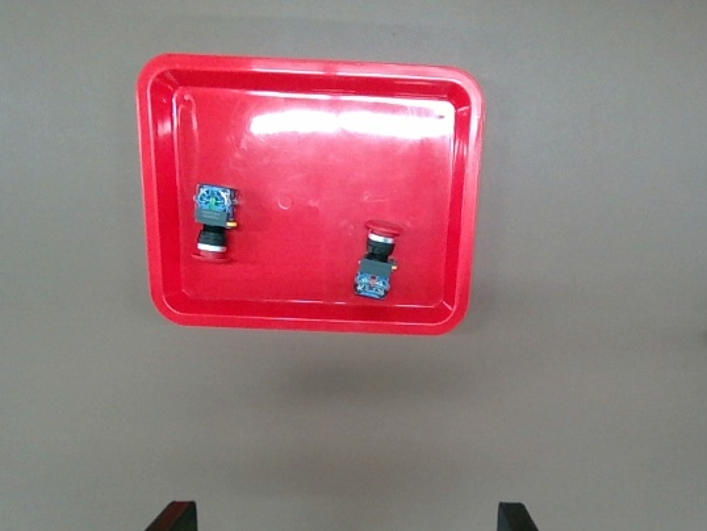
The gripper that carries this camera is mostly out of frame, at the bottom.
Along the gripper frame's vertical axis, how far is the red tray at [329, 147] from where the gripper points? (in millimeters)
up 208 mm

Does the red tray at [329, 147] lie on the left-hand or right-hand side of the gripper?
left

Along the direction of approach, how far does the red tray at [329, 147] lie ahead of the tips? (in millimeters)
about 377 mm

